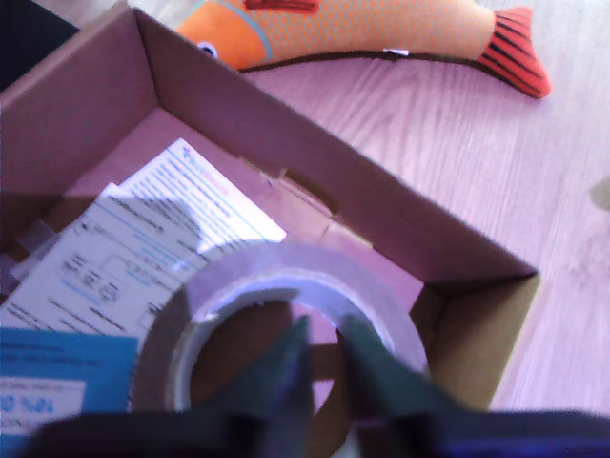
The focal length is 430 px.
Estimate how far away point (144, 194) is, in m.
0.21
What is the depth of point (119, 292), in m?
0.20
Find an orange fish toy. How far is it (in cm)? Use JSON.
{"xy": [246, 33], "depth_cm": 22.6}
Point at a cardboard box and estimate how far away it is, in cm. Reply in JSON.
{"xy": [126, 88], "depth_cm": 20.6}
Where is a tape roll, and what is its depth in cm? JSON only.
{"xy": [310, 276], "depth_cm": 16.2}
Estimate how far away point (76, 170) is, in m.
0.21
